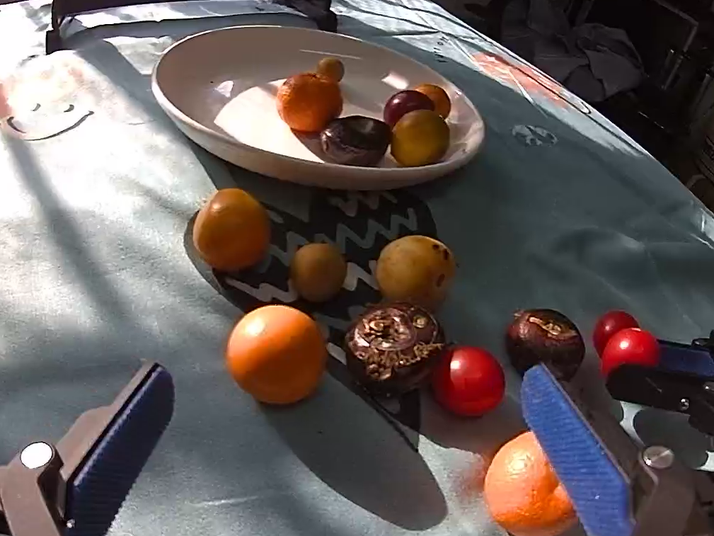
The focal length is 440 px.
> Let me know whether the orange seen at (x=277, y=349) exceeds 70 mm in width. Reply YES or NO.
NO
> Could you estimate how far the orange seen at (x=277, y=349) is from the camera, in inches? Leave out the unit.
5.8
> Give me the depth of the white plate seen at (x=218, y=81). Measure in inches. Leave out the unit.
13.3
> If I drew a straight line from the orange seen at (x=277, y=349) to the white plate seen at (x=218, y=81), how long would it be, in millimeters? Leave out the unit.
270
